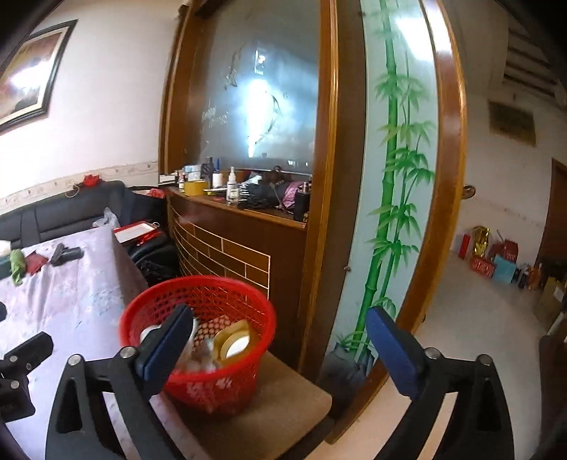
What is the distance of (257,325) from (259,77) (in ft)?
2.714

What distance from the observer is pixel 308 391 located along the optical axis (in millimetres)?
322

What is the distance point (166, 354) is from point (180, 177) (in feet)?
3.462

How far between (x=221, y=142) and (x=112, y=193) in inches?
39.47

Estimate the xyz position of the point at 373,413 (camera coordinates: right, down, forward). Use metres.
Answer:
(0.424, 0.764, 0.691)

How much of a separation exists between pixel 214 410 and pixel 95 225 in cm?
145.1

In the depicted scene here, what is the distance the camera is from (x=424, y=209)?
39.4 cm

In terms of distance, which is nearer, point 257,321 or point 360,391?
point 257,321

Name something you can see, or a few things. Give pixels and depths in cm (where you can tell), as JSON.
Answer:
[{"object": "brown padded seat", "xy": [284, 410], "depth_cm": 28.1}, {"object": "patterned wrapper", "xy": [213, 327]}, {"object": "wooden cabinet", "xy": [230, 255], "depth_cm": 68.2}, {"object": "bamboo-painted glass panel", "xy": [393, 177]}, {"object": "red mesh basket", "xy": [213, 393]}, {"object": "yellow round container", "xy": [234, 345], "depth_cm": 27.7}]

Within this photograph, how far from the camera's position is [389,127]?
399mm

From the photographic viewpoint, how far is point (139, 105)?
1.238m

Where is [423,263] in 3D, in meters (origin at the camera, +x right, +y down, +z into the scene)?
(0.235, 0.031, 0.299)

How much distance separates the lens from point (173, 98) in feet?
3.463

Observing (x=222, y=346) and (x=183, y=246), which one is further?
(x=183, y=246)

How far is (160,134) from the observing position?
128.4 cm

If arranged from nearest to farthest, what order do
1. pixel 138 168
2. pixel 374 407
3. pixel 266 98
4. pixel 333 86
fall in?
pixel 333 86 < pixel 266 98 < pixel 374 407 < pixel 138 168

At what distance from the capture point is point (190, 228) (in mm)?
843

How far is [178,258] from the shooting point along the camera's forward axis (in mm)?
1138
